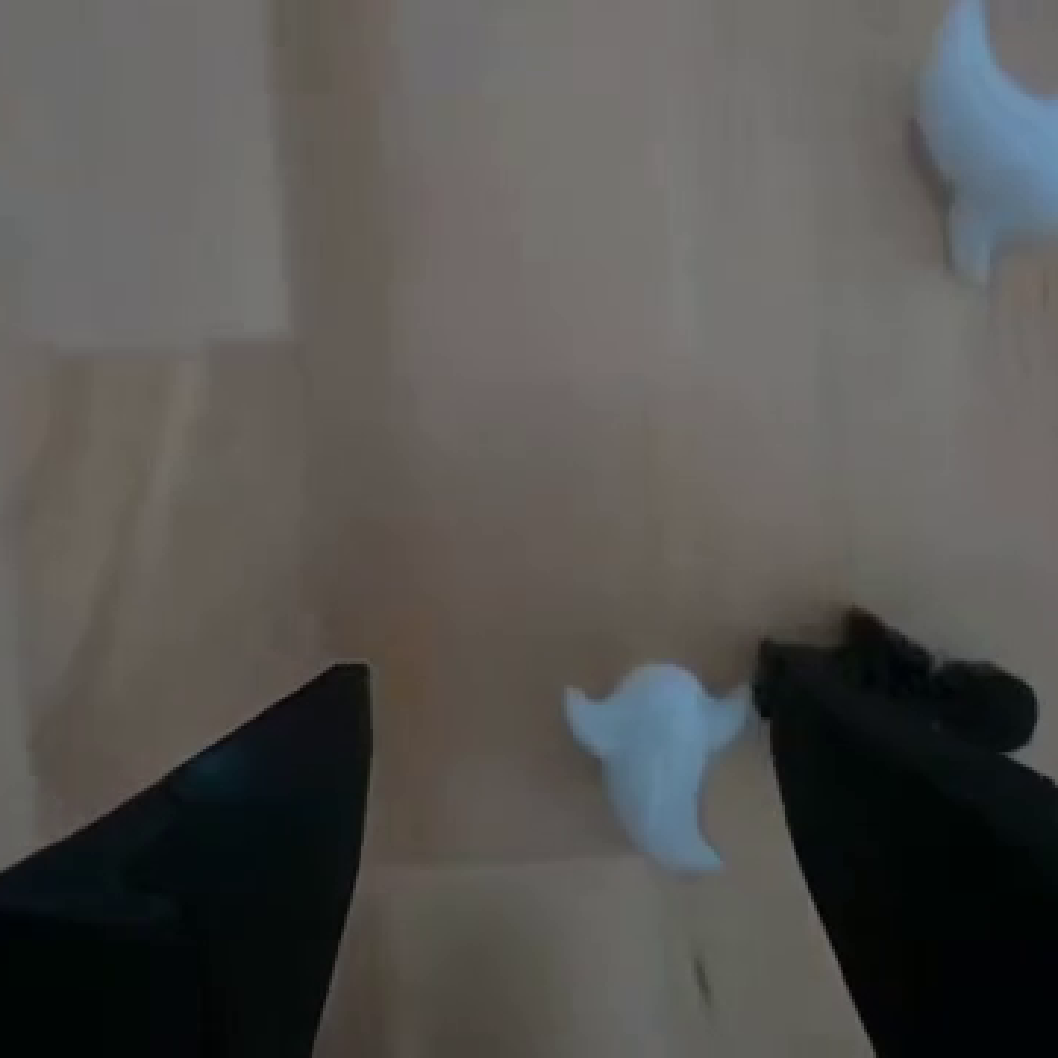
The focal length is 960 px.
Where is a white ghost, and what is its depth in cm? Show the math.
Pixel: (659, 724)
Edge pixels: (632, 841), (665, 665)
Size in pixels = √((665 − 632)² + (841 − 665)²) = 179 px
Physical size ≈ 2.7 cm
Distance = focal length × physical size ÷ size in pixels = 960 × 2.7 ÷ 179 = 14.5 cm
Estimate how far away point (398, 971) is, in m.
0.14
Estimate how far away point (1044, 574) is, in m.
0.13
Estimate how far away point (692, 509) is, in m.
0.14
